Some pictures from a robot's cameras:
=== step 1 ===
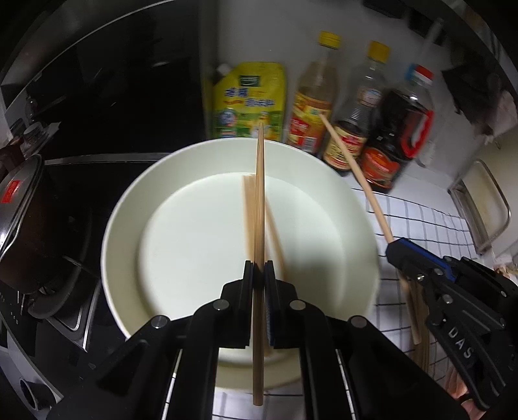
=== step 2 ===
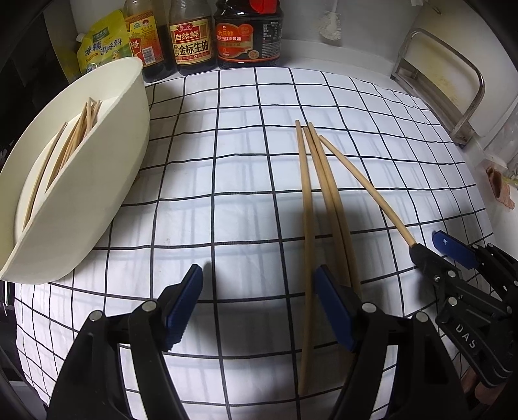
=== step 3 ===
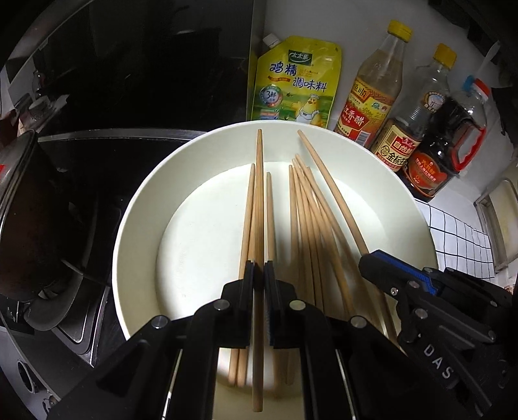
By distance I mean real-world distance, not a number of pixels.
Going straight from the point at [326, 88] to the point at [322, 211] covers 19.4 cm.
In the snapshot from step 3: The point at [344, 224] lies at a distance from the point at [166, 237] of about 19.1 cm.
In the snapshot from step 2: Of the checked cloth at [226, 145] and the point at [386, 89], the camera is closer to the checked cloth at [226, 145].
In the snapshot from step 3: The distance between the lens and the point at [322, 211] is 20.6 cm.
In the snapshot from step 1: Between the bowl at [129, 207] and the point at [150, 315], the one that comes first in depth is the point at [150, 315].
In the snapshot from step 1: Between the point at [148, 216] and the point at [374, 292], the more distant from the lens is the point at [148, 216].
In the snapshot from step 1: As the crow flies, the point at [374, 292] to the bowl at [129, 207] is 27.6 cm.
